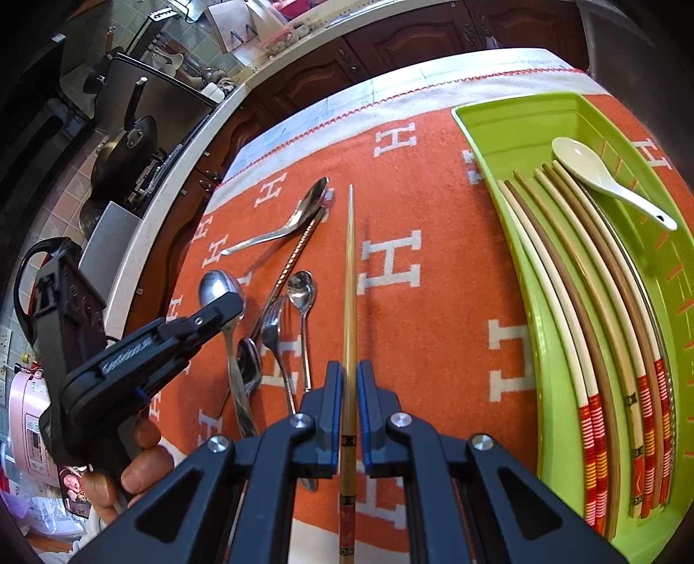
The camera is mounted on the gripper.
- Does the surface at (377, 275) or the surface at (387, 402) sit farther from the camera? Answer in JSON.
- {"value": "surface at (377, 275)"}
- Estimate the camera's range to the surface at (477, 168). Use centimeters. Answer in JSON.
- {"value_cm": 17.3}
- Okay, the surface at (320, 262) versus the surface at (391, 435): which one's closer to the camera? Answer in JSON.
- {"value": "surface at (391, 435)"}
